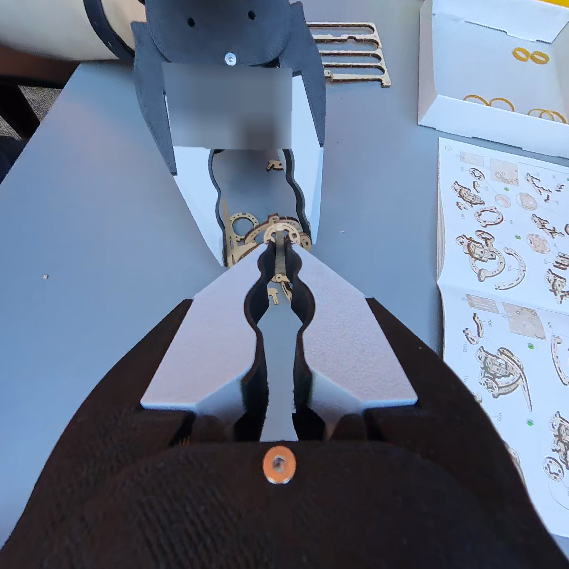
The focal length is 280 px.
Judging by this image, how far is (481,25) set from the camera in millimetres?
325

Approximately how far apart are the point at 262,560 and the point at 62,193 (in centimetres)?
26.7

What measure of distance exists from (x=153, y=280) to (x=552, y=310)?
0.314 m

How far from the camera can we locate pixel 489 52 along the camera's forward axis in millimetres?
313

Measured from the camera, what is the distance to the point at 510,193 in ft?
0.845

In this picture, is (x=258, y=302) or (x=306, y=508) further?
(x=258, y=302)

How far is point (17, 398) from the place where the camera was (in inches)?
6.97

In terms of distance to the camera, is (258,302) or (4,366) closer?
(258,302)

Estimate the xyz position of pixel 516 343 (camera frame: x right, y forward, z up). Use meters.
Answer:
(0.169, 0.209, -0.042)

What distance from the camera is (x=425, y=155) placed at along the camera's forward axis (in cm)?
26.3

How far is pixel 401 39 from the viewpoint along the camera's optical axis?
0.306 metres

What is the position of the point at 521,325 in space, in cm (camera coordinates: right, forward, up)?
(17.9, 21.5, -3.0)

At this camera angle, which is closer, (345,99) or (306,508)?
(306,508)

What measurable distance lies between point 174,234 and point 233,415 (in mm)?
175

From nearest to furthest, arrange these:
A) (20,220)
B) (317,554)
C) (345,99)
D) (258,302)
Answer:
(317,554) < (258,302) < (20,220) < (345,99)

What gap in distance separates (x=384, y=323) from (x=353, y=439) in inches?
1.46

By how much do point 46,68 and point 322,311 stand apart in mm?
480

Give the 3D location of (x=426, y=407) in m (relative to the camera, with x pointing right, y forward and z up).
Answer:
(0.032, 0.065, -0.027)

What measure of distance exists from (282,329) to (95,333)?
126 mm

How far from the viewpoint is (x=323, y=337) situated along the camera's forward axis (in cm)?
8.2

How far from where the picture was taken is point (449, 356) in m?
0.203

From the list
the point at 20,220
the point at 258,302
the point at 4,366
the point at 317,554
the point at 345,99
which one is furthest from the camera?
the point at 345,99

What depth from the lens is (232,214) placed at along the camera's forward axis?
0.742 ft
